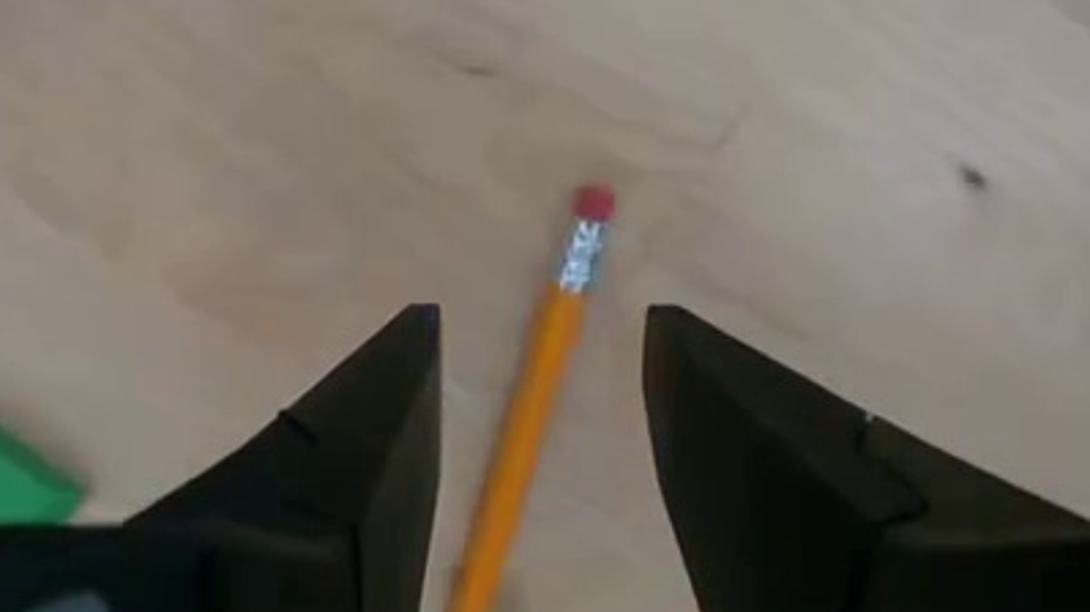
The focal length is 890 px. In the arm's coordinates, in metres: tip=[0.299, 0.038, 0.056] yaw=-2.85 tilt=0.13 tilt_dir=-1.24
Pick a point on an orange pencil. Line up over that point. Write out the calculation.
Orange pencil: pixel (594, 209)
Going straight down, the gripper lands at: (511, 204)
Offset right in the image ≈ 0.016 m
Offset up in the image ≈ 0.000 m
Image right, in the arm's axes = (cos(yaw), sin(yaw)) = (cos(-2.85), sin(-2.85)) = (-0.958, -0.287)
Image up, in the arm's axes = (-sin(yaw), cos(yaw)) = (0.287, -0.958)
Move = offset right × image right + offset up × image up = 0.016 × (-0.958, -0.287) + 0.000 × (0.287, -0.958) = (-0.015, -0.005) m
New position = tip + move = (0.299, 0.038) + (-0.015, -0.005) = (0.284, 0.033) m
Length of the move = √((-0.015)² + (-0.005)²) = 0.016 m
Already lined up (within 0.02 m)? 0.016 < 0.02, so yes
